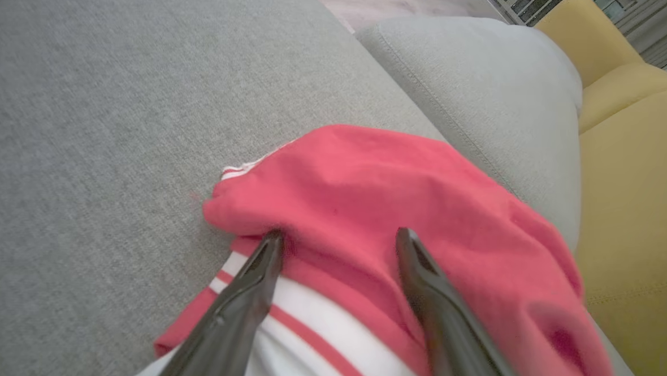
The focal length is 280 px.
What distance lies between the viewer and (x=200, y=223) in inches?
5.25

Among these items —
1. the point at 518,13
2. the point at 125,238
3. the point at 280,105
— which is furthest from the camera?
the point at 518,13

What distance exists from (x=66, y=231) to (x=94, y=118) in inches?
2.43

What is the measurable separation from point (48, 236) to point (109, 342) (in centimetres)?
4.9

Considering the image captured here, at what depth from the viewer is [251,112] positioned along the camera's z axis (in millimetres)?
191

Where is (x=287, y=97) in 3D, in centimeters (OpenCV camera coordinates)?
(-3.5, -6.9, 22.0)

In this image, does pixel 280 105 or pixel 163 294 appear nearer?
pixel 163 294

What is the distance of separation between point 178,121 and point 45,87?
62 millimetres

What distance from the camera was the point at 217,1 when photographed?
252 millimetres

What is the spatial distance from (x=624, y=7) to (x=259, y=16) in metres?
3.93

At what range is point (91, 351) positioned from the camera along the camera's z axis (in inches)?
3.61

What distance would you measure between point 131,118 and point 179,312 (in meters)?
0.10

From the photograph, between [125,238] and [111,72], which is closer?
[125,238]

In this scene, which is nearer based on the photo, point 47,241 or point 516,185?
point 47,241

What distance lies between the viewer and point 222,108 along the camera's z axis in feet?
0.59

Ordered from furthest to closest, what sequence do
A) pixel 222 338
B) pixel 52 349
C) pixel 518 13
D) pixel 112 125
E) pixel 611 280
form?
pixel 518 13 > pixel 611 280 > pixel 112 125 > pixel 52 349 > pixel 222 338

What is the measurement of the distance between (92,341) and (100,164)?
77 mm

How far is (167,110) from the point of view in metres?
0.16

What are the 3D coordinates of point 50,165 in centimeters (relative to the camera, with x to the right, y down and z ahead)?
(-12.4, -1.0, 11.8)

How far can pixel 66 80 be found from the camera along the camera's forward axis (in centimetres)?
14.3

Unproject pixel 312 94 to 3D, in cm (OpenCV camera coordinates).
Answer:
(-1.7, -7.7, 24.0)

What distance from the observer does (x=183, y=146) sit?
6.00 inches

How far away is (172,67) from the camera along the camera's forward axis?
0.594 ft
